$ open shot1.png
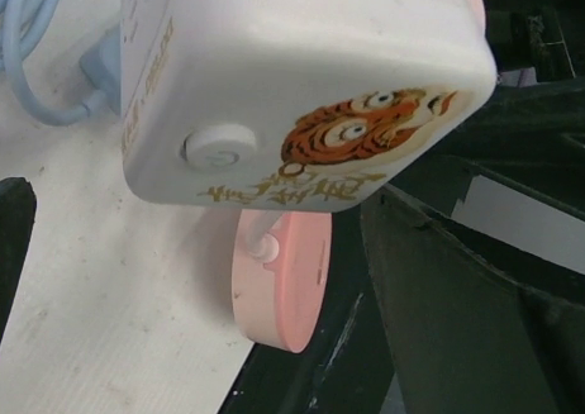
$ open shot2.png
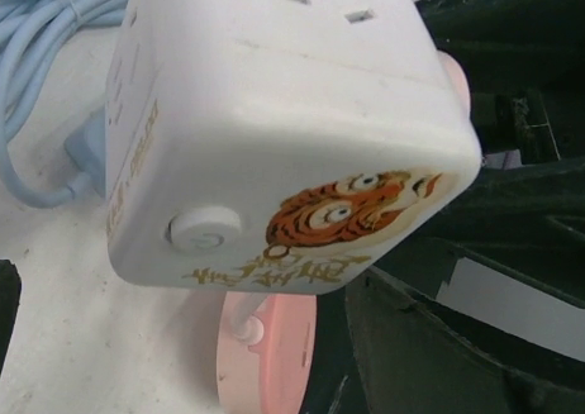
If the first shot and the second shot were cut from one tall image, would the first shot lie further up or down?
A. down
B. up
A
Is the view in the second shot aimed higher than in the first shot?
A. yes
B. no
A
